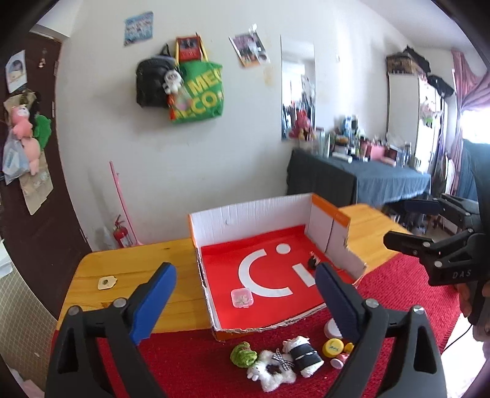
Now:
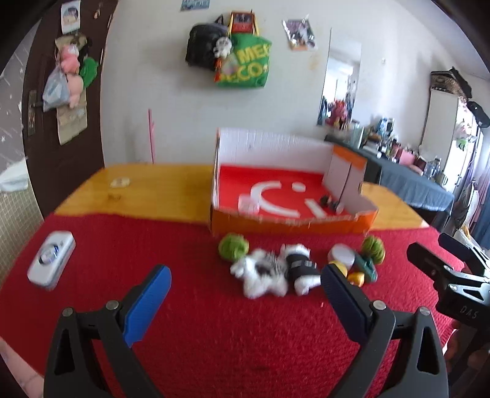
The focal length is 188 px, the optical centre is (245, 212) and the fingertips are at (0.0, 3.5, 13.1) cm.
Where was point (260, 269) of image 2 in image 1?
[271, 370]
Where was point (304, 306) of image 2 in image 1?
[311, 384]
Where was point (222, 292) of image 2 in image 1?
[244, 391]
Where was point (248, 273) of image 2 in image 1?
[262, 376]
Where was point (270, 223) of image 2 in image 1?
[269, 329]
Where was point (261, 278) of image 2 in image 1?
[274, 378]
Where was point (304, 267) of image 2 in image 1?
[306, 357]
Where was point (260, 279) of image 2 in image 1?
[273, 378]
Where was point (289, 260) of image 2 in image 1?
[293, 354]
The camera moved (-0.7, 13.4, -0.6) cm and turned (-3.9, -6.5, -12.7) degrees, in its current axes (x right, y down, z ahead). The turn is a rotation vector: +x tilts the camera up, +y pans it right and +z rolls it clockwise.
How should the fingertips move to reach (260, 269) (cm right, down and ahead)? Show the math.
Same point in image 1: (271, 370)
Lens distortion: too large to triangulate
Estimated depth: about 19.7 cm
Right of the camera: about 1.6 cm
Down from the camera: about 6.2 cm
Offset = (right, down, depth) - fingertips = (1.6, 6.2, 19.7) - (0.0, 3.5, 13.1) = (1.6, 2.7, 6.6) cm
Between the fingers? no
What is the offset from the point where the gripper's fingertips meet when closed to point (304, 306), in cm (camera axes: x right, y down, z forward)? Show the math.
Same point in image 1: (311, 384)
Lens distortion: too large to triangulate
Estimated depth: about 17.1 cm
Right of the camera: about 6.1 cm
Down from the camera: about 9.8 cm
Offset = (right, down, depth) - fingertips = (6.1, 9.8, 17.1) - (0.0, 3.5, 13.1) = (6.1, 6.3, 4.0) cm
Between the fingers? no
